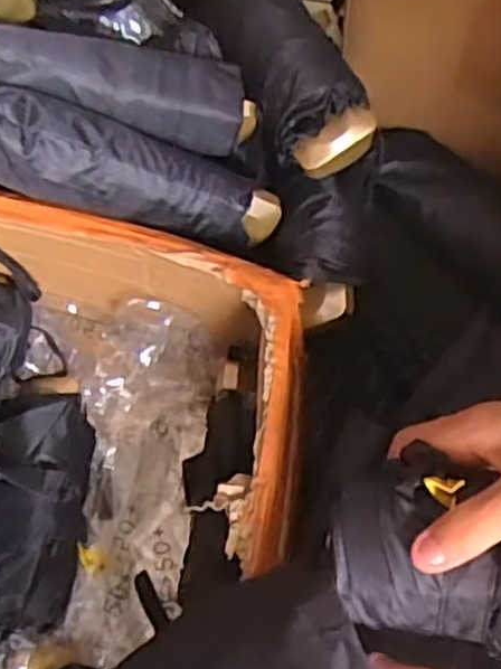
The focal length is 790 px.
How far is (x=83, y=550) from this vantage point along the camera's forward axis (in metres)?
0.548

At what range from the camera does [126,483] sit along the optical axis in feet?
1.835

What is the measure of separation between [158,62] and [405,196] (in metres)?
0.168

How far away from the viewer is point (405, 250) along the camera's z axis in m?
0.505

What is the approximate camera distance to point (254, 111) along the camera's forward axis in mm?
482

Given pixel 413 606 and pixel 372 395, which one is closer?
pixel 413 606

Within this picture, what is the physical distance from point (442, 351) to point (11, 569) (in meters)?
0.307

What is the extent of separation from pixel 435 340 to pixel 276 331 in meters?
0.127

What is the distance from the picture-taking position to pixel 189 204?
0.472 meters

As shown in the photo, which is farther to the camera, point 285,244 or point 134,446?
point 134,446

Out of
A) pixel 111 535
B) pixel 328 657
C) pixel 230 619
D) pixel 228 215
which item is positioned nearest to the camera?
pixel 328 657

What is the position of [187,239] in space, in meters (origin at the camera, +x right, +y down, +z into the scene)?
(-0.035, -0.053, 0.462)

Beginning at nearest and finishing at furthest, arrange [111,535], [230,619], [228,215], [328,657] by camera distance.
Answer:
[328,657], [230,619], [228,215], [111,535]

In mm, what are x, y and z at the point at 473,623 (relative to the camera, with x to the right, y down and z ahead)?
(89, 116, 304)

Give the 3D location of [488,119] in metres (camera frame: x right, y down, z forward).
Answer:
(0.147, -0.132, 0.485)

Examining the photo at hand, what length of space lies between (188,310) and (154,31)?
0.623 ft

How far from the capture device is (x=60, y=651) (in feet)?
1.666

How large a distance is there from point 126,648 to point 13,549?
99 mm

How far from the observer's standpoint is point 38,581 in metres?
0.513

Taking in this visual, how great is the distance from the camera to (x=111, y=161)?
44.3 centimetres

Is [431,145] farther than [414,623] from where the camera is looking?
Yes

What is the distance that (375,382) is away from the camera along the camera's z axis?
0.496m

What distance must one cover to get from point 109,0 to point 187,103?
75 millimetres
